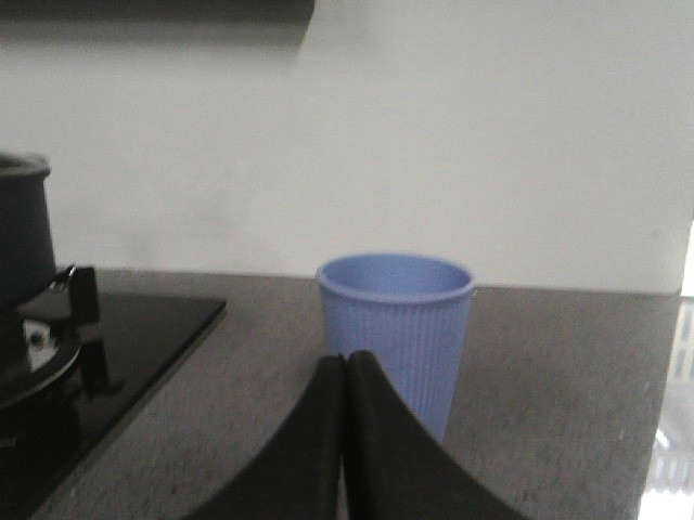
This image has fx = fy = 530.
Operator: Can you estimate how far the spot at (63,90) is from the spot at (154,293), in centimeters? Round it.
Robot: roughly 24 centimeters
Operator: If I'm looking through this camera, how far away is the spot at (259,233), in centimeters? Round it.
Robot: roughly 60 centimeters
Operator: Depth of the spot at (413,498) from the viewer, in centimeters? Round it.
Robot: roughly 6 centimeters
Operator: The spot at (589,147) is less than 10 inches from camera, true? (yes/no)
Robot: no
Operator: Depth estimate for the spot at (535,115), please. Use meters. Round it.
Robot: roughly 0.55 meters
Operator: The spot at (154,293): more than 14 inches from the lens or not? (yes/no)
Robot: yes
